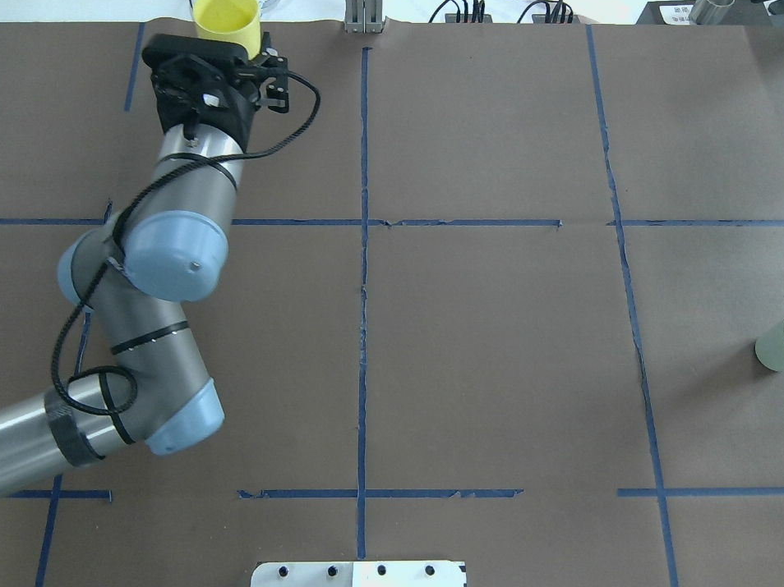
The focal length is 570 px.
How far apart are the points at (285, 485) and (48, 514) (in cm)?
30.4
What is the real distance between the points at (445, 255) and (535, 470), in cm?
33.2
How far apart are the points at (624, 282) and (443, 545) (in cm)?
46.3
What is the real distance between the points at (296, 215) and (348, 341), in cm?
22.1
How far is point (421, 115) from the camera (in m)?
0.973
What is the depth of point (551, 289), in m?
0.860
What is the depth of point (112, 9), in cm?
118.0
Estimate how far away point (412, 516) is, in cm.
74.3
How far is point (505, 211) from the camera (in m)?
0.904
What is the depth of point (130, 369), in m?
0.528
